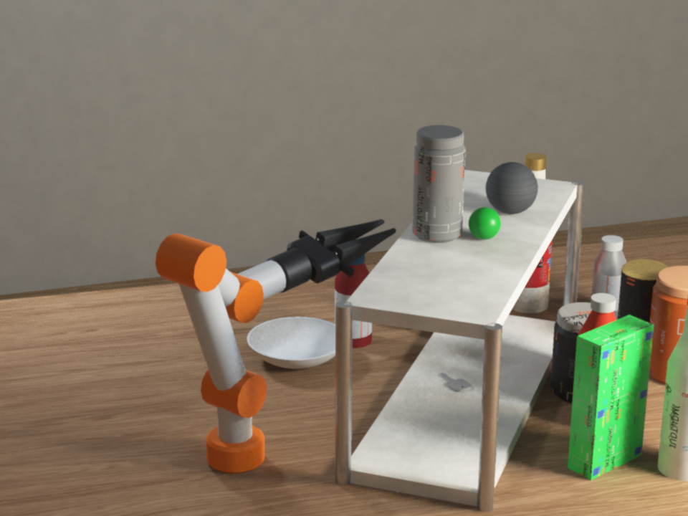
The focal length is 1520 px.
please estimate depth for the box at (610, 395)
1.76 metres.
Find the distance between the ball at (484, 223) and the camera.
1.85 metres.
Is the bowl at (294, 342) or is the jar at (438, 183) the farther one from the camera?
The bowl.
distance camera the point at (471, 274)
1.77 metres.
